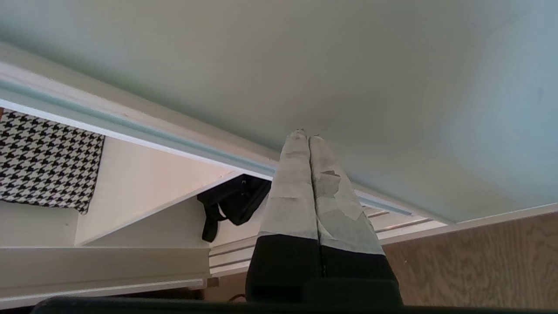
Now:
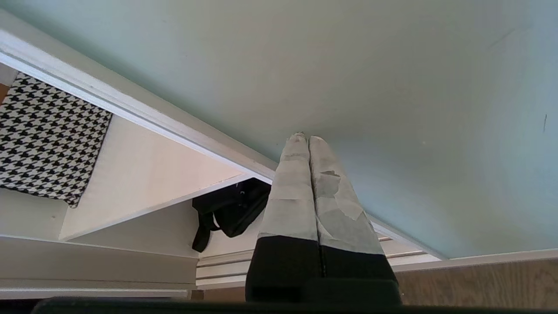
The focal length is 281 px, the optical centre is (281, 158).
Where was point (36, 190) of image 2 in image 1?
[46, 201]
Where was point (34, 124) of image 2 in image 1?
[34, 139]
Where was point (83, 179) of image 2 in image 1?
[89, 186]
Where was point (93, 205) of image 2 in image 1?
[102, 209]
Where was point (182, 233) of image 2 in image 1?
[191, 226]
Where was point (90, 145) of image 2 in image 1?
[91, 153]
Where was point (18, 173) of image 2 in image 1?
[27, 188]
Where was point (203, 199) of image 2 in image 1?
[207, 192]
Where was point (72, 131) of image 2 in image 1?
[72, 140]
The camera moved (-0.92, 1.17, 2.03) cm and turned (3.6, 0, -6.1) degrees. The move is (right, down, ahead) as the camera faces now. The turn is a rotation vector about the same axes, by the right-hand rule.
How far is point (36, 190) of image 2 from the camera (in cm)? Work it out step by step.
Match in image 1: (46, 201)
Lens distortion: small
With the camera's turn undone = (46, 201) rotated by (-3.6, 0, 6.1) degrees = (40, 194)
Disparity in x = 40 - 36 = 4 px, too small to triangulate
Depth ≈ 66.1 cm
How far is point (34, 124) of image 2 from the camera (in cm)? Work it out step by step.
Match in image 1: (34, 139)
Lens distortion: small
With the camera's turn undone = (34, 139) rotated by (-3.6, 0, 6.1) degrees = (38, 131)
Disparity in y = 131 - 124 = 7 px, too small to triangulate
Depth ≈ 65.0 cm
